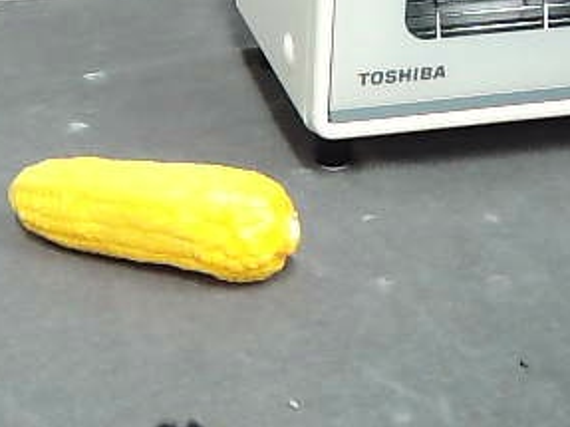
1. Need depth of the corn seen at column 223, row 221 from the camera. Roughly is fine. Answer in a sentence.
The corn seen at column 223, row 221 lies at roughly 14 in from the camera.
